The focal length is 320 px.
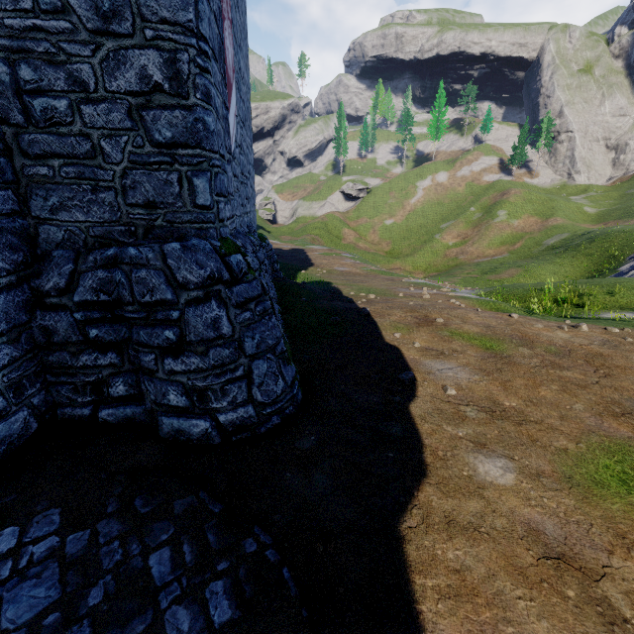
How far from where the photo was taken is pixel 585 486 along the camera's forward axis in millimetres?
4047

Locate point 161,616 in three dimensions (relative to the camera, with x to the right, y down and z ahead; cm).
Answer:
(-132, 254, 269)

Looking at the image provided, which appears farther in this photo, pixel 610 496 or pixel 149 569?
pixel 610 496

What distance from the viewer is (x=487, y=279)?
3541 cm

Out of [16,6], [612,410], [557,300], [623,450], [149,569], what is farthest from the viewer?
[557,300]

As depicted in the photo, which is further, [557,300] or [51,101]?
[557,300]

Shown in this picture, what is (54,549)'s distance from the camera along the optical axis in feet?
10.5

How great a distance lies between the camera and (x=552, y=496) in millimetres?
3875

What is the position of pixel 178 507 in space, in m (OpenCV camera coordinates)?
(-1.59, 2.20, 3.65)

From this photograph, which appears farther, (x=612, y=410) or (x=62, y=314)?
(x=612, y=410)

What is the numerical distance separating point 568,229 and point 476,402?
181ft

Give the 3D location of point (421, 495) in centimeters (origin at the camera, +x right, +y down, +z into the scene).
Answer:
(125, 214, 380)

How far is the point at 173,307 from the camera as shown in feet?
14.4

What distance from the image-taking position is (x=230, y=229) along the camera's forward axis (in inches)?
248

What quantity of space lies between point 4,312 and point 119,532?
128 inches

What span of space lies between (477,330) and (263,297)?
657 centimetres

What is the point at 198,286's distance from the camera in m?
4.46

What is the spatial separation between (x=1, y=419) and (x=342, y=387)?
4.97m

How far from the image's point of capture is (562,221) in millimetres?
49312

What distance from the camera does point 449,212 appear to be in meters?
64.4

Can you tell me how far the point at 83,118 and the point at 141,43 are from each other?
4.13 feet

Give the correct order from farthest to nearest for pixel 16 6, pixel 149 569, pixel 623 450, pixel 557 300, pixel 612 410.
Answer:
pixel 557 300 → pixel 612 410 → pixel 623 450 → pixel 16 6 → pixel 149 569

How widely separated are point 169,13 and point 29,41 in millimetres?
1798
